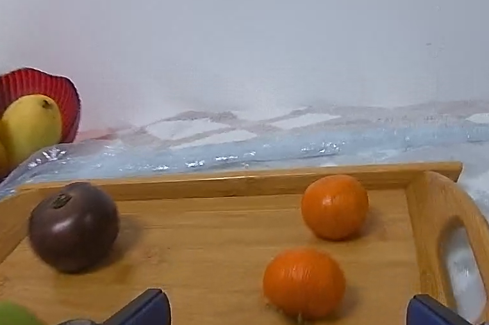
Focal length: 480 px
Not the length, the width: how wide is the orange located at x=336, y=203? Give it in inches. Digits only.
1.7
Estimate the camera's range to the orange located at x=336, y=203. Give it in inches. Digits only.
11.4
